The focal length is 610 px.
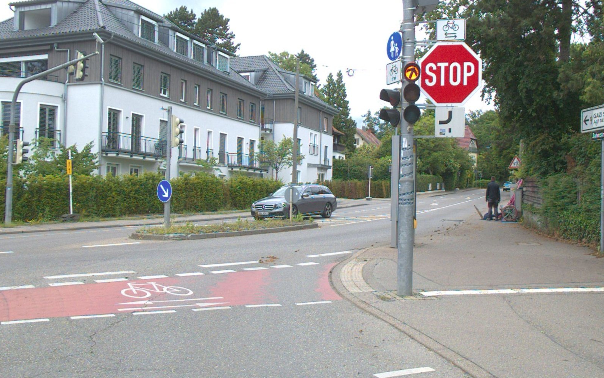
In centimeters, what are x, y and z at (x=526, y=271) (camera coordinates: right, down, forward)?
(405, 142, 1105)

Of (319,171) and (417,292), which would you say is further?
(319,171)

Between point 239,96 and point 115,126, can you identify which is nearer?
point 115,126

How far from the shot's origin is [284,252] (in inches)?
560

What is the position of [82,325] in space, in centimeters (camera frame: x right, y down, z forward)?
(-238, 141, 666)

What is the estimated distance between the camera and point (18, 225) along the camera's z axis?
24.9 m

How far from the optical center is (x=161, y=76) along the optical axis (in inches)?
1595

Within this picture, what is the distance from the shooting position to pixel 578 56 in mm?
15871

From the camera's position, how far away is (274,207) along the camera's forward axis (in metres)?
25.3

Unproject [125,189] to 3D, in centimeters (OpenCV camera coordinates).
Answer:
(-839, 1, 2928)

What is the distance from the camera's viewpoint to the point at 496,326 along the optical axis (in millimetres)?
6847

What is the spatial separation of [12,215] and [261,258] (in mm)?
15288

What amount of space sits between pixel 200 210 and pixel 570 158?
20.8 meters

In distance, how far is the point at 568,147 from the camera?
18496 mm

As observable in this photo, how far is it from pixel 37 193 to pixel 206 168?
14276mm

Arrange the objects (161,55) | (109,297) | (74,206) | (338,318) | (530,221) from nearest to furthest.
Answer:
(338,318)
(109,297)
(530,221)
(74,206)
(161,55)

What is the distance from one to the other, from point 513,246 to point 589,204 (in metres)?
2.20

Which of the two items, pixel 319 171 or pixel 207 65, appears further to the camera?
pixel 319 171

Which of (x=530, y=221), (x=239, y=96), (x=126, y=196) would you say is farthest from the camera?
(x=239, y=96)

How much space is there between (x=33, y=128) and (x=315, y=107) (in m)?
34.5

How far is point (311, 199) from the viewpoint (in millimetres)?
26836

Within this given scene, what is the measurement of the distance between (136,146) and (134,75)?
418 cm

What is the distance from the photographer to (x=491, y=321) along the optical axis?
23.6ft
